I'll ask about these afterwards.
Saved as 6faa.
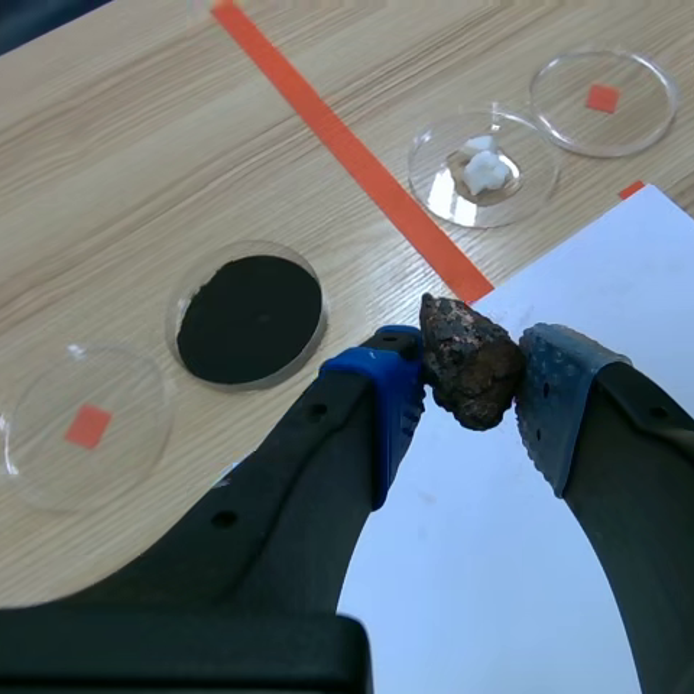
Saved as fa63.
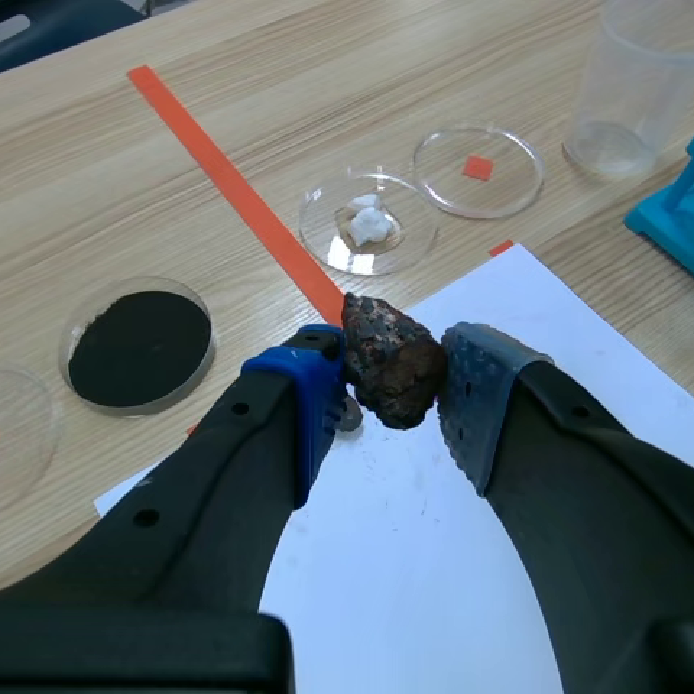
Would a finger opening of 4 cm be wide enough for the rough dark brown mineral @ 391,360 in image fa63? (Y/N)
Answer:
Y
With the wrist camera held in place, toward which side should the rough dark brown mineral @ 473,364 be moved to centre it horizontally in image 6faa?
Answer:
left
